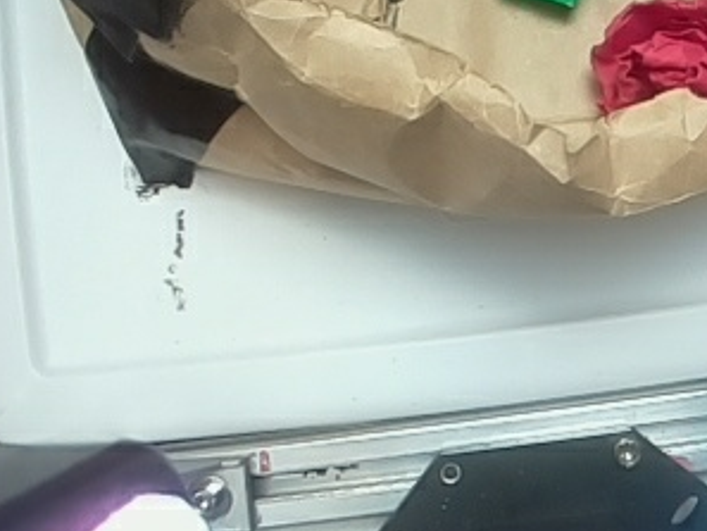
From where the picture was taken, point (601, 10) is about 11 inches away.
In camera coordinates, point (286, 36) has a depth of 7 inches.
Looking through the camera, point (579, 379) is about 11 inches away.
